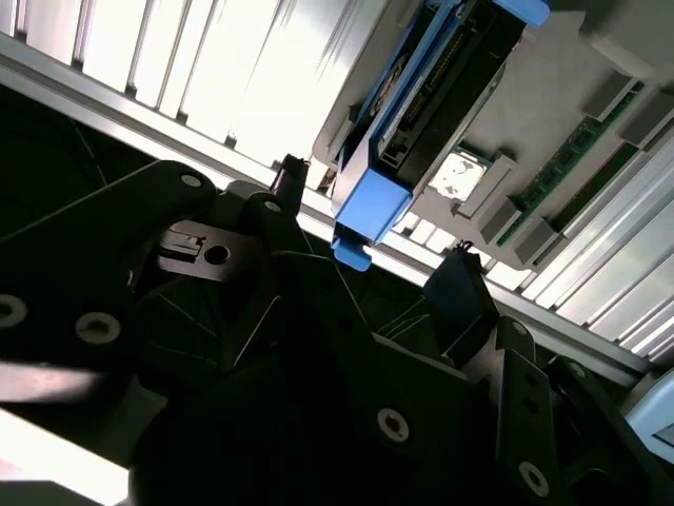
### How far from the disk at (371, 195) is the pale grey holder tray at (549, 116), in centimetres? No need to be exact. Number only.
20

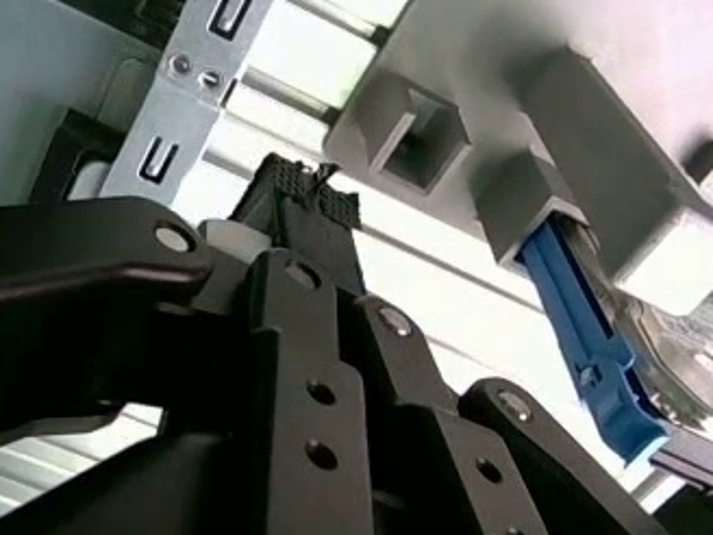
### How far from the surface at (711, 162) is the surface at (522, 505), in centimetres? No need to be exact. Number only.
32

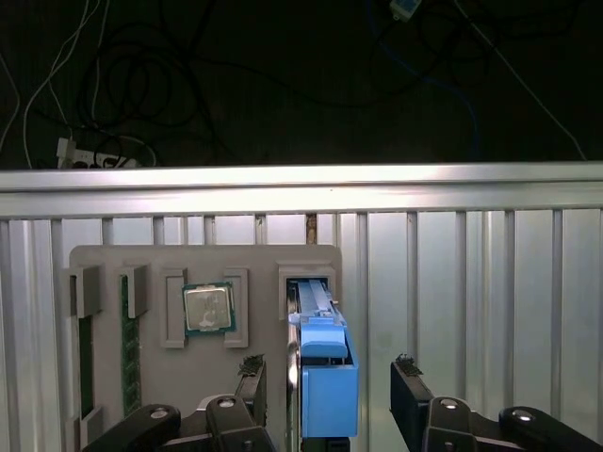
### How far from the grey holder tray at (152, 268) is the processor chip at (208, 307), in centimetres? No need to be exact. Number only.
5

